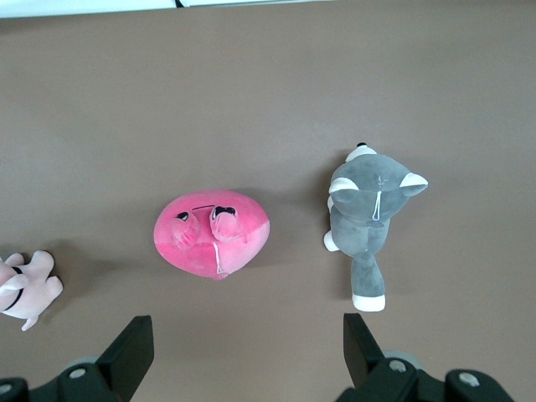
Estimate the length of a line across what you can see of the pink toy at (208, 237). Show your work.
Real span ≈ 14.3 cm
Edge pixels: (196, 275), (225, 190)
Apparent span = √((225 - 196)² + (275 - 190)²) = 90 px
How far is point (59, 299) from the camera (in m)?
0.64
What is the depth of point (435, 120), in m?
0.60
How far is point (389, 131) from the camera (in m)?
0.61
